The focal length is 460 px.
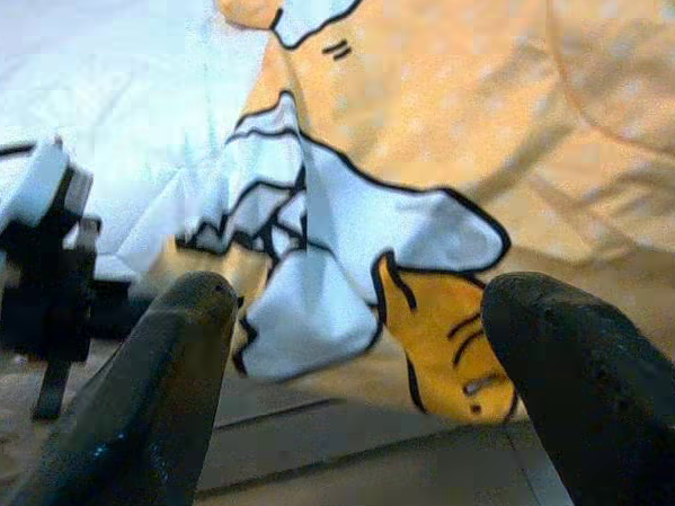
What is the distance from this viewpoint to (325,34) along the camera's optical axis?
0.36m

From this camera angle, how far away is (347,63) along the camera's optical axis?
34.9cm

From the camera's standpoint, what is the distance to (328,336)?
266 mm

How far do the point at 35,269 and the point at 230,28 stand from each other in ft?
1.08

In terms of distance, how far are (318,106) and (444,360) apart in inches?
8.00

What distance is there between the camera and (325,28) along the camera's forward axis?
1.201 feet

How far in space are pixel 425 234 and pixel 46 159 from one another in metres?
0.21

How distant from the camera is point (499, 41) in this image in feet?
1.01

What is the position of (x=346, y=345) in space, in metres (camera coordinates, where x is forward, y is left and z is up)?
(0.269, -0.005, -0.054)

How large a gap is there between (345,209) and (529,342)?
23.2cm

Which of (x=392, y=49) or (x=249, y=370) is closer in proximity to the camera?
(x=249, y=370)

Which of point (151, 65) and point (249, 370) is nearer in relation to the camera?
point (249, 370)

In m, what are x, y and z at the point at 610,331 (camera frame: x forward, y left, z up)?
(0.069, -0.041, -0.012)

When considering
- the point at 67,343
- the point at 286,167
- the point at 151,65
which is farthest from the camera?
the point at 151,65

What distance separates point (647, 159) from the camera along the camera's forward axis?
29.6 centimetres

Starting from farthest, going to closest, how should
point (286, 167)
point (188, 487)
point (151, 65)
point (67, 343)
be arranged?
point (151, 65), point (286, 167), point (67, 343), point (188, 487)

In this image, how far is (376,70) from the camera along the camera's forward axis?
33.9 centimetres

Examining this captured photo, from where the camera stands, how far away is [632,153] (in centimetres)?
29.7

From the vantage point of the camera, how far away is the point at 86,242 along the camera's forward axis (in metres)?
0.26

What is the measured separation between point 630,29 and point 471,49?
0.09 m

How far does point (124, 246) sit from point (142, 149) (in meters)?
0.08

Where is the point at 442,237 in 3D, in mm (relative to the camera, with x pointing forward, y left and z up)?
(297, -68, 10)

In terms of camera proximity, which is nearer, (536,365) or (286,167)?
(536,365)
